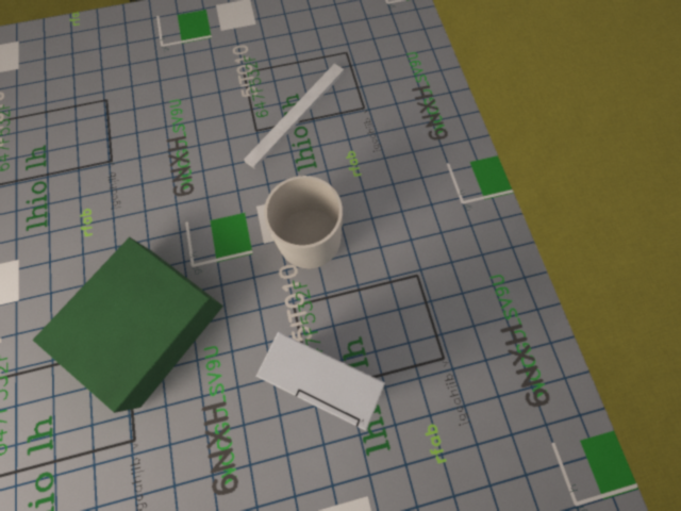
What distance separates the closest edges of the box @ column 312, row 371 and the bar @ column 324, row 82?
21.3 centimeters.
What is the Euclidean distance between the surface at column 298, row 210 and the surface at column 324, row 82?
18.0 centimeters.
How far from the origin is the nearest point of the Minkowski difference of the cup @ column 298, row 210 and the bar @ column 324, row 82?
7.5 centimeters.
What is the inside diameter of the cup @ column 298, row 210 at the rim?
6.8 centimeters.
